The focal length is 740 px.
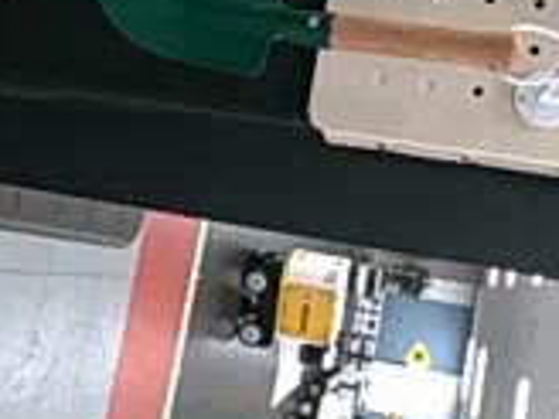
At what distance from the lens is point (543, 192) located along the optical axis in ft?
1.503

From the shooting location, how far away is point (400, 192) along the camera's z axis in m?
0.475

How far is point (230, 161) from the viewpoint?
1.641ft

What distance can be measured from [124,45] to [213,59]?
16.6 centimetres

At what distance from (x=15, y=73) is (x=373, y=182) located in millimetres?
279

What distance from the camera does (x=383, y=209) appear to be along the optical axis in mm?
476

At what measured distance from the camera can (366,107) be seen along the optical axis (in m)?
0.457

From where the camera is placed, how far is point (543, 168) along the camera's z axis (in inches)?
17.40

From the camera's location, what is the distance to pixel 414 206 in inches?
18.59

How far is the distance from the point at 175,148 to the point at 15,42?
0.157 meters

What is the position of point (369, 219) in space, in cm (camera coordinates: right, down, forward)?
(5.7, 0.6, 47.7)

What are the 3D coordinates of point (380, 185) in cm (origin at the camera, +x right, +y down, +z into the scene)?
(6.4, -1.6, 47.8)

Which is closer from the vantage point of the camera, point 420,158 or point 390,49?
point 390,49

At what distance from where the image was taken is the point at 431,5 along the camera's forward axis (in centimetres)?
45.6

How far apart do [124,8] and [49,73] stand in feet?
0.584

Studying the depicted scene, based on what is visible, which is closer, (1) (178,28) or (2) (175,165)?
(1) (178,28)
